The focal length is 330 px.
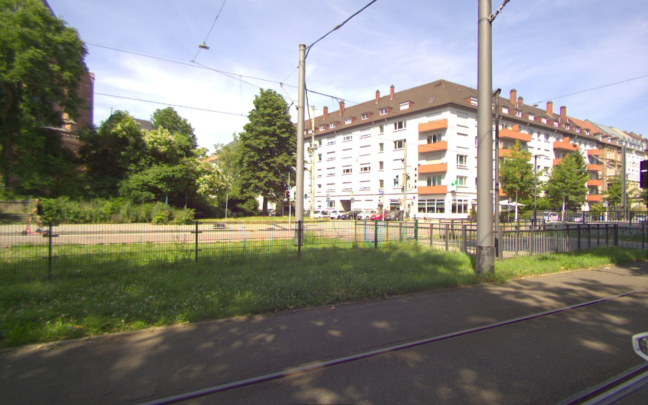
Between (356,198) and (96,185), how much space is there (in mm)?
37853

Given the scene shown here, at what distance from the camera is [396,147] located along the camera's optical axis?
51.5 meters

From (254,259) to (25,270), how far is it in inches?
171

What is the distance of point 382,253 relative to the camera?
29.8ft

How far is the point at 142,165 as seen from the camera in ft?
102

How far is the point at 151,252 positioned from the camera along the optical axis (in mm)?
9109

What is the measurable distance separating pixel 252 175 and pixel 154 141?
1738cm

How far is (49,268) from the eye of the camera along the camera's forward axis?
712 cm

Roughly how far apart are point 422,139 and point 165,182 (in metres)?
34.5

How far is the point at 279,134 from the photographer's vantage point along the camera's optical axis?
41.3 meters

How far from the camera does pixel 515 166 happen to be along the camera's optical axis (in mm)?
37352

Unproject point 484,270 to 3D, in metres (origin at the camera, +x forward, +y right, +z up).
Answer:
(6.77, 3.21, -1.27)

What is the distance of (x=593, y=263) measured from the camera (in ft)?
28.6

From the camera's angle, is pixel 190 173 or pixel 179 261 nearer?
pixel 179 261

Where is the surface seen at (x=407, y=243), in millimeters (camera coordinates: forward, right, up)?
(10888, 2666, -1202)

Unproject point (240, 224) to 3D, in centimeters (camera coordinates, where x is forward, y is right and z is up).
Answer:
(2736, -712, -152)

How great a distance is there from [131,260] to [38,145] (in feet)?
90.4

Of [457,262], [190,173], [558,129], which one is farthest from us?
[558,129]

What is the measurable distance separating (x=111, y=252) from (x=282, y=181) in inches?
1342

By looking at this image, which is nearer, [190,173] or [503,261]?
[503,261]

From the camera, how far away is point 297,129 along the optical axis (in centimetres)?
1303

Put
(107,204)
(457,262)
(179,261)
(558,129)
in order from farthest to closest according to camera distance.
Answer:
(558,129), (107,204), (457,262), (179,261)
